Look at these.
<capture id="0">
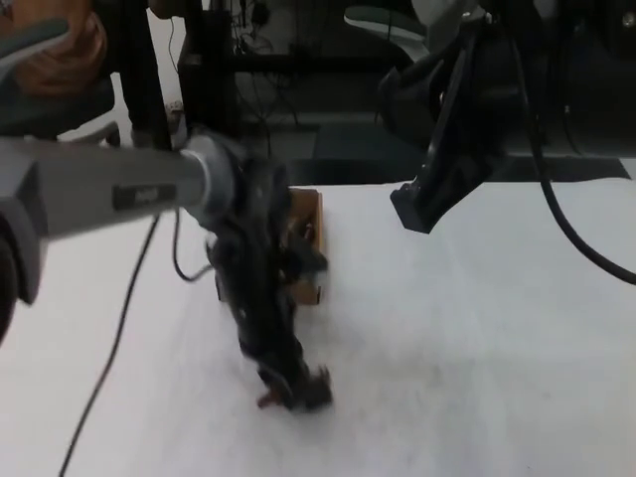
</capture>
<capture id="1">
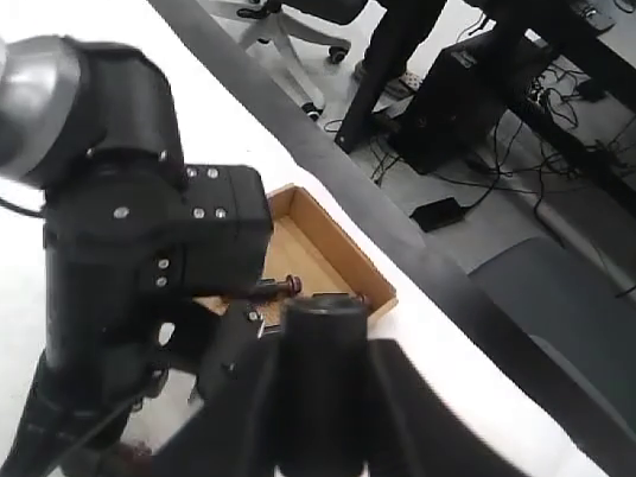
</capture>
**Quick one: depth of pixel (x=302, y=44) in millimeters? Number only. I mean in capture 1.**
1986

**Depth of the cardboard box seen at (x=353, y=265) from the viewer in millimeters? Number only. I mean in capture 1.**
551

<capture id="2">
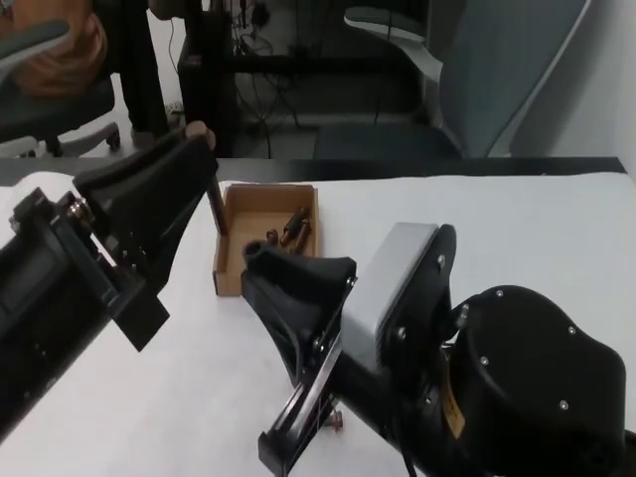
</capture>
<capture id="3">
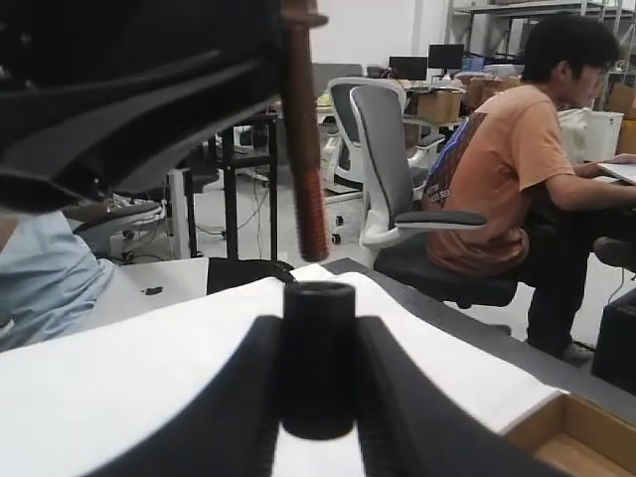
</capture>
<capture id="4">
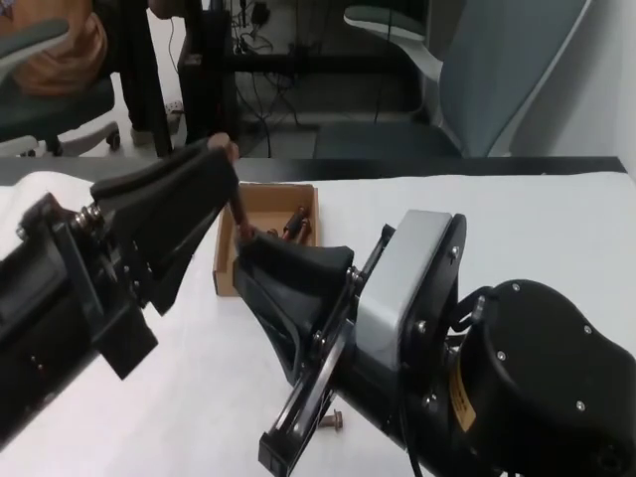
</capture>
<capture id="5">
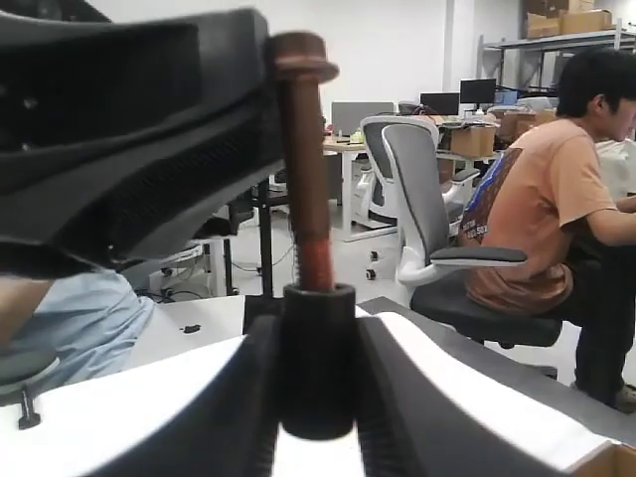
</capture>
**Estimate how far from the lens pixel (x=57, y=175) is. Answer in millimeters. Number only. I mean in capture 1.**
243

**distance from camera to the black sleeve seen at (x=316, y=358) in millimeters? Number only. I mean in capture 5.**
110

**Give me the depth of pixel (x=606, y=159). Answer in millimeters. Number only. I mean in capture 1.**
2044

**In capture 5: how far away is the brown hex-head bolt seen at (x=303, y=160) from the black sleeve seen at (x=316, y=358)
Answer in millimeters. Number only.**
45

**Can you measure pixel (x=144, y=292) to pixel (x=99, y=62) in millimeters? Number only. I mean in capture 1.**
112

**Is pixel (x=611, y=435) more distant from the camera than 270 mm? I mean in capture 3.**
yes

